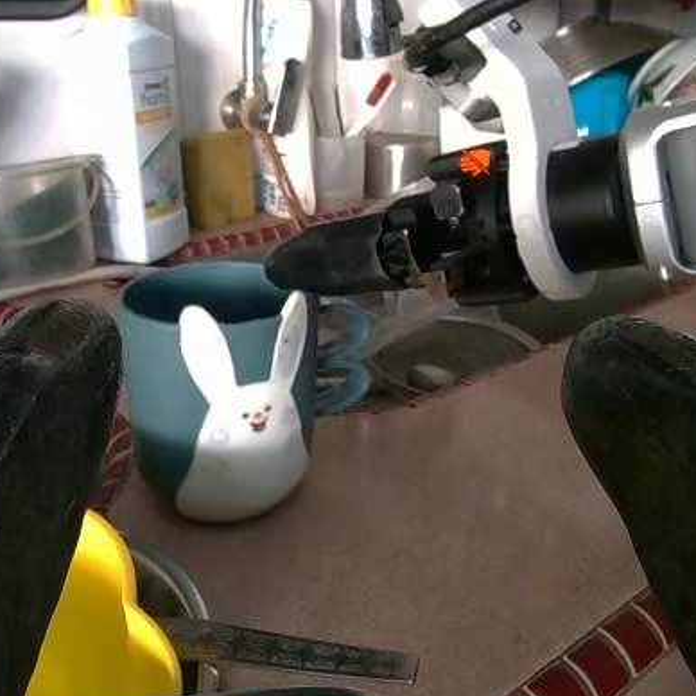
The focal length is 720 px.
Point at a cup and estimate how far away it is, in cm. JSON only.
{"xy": [226, 357], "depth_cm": 27.3}
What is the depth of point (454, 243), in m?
0.271
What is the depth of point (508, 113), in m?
0.255
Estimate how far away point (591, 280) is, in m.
0.263
